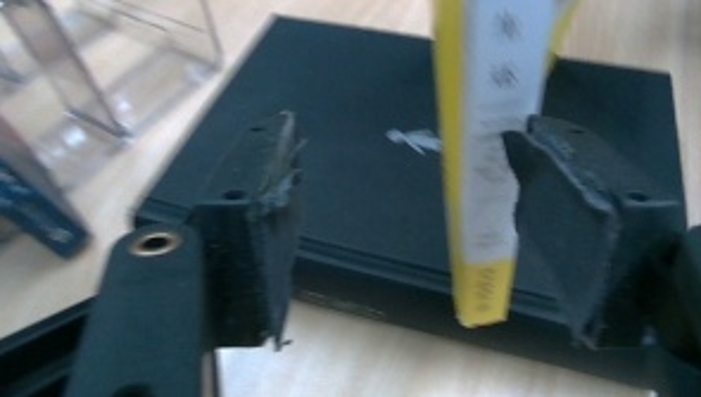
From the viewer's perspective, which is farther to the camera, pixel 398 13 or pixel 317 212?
pixel 398 13

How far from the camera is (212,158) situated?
0.745ft

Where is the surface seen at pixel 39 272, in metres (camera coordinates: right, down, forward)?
(-0.142, 0.033, 0.243)

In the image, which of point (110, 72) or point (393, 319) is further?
point (110, 72)

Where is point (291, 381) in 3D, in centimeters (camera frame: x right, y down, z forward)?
(-2.3, 7.0, 20.2)

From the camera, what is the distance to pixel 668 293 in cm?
7.2

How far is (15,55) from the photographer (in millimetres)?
348

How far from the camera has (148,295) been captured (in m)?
0.065

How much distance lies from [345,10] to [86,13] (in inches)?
7.47

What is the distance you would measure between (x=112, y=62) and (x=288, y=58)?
0.471 feet

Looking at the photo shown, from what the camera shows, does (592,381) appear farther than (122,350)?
Yes

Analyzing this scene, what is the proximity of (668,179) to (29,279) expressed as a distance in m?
0.280

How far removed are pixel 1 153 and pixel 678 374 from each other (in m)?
0.227

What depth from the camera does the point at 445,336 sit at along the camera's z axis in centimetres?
20.2

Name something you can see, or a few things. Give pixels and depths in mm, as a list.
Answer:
- black book (360,122): 233 mm
- yellow book (488,122): 111 mm

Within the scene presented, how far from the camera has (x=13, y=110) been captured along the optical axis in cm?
31.3

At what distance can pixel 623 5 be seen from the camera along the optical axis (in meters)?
0.336

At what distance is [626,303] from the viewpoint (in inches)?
3.08
